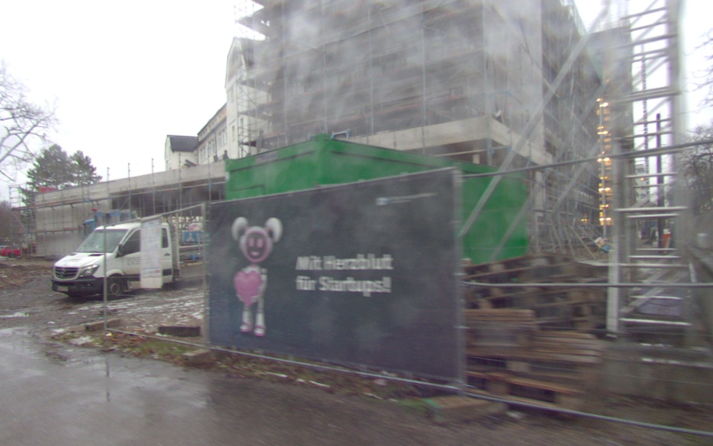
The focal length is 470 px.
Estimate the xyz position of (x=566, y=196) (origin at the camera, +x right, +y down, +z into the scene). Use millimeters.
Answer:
(3671, -443, 8576)

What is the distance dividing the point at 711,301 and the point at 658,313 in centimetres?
123

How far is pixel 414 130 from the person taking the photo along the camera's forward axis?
20642 millimetres

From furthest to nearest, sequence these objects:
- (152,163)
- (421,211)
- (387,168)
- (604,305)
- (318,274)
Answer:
(152,163) > (387,168) > (604,305) > (318,274) > (421,211)

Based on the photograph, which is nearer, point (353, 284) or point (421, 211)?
point (421, 211)

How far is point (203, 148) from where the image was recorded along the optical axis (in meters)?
77.2

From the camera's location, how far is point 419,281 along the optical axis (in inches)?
163

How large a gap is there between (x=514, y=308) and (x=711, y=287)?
9.73 feet

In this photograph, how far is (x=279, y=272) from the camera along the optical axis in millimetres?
5227

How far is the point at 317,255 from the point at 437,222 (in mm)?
1375

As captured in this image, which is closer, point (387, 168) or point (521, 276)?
point (521, 276)

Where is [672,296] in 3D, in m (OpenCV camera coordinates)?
(3.82, 0.87, 6.01)

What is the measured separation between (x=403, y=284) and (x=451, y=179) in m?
4.52

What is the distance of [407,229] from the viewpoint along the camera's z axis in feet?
14.2

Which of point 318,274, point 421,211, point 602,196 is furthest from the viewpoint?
point 602,196

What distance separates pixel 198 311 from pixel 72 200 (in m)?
31.9

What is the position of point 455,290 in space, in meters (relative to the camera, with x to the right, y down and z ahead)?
(0.82, 0.54, 3.97)

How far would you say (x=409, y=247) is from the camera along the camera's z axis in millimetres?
4265

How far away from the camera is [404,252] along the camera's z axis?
432 cm

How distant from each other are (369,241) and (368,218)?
22 centimetres

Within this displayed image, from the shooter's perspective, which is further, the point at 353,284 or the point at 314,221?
the point at 314,221

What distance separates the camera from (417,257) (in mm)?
4208

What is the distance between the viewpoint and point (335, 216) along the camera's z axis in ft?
15.8
